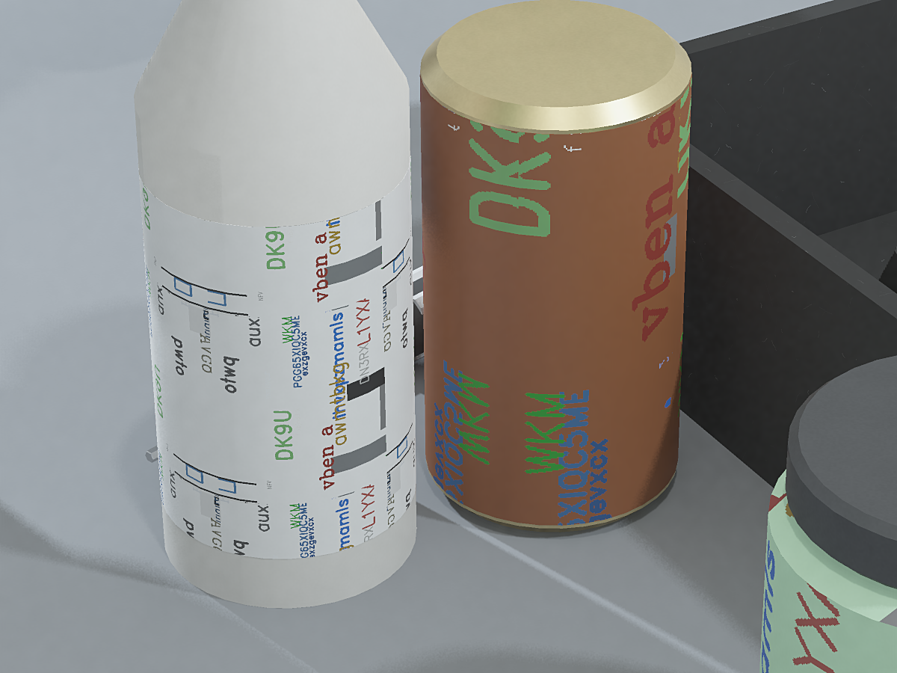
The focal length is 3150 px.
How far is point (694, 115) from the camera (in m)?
0.878
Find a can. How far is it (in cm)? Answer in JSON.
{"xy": [554, 261], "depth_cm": 75.7}
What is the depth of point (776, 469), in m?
0.816
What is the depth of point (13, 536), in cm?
80.4
